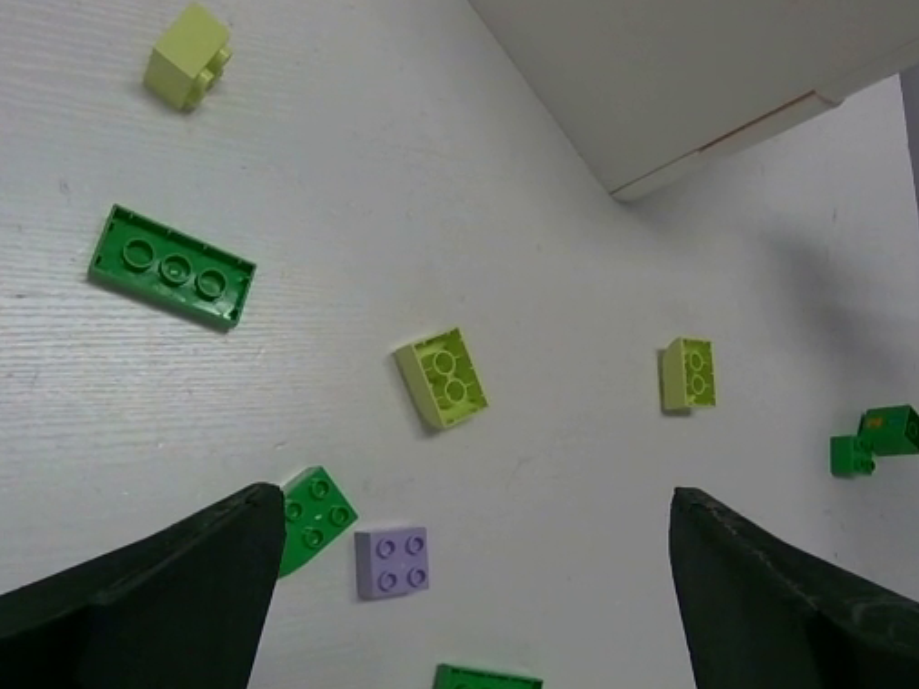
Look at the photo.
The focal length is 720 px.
will need to grip the purple brick located at (389,555), how wide is it
Measure in cm. Number only.
3.6
What's the overall length of the yellow-green brick located at (191,55) (cm)? Number only.
4.2
What distance is the yellow-green brick located at (191,55) from the camera at (cm)? Number only.
30.7
Checking: how far is the yellow-green brick located at (191,55) from the purple brick located at (389,555) (cm)? Number only.
24.2
